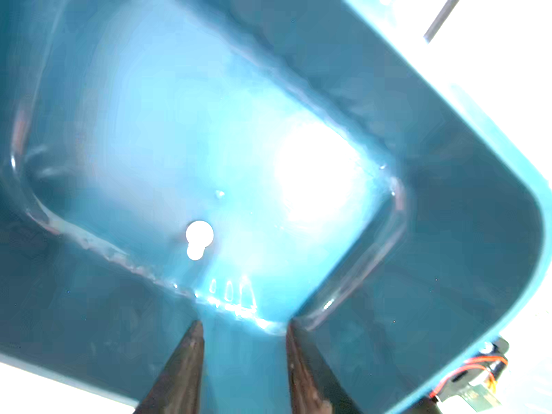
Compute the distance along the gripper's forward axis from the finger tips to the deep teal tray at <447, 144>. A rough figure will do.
21 mm
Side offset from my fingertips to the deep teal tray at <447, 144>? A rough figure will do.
right 75 mm
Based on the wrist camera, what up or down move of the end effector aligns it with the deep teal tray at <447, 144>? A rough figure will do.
up 69 mm
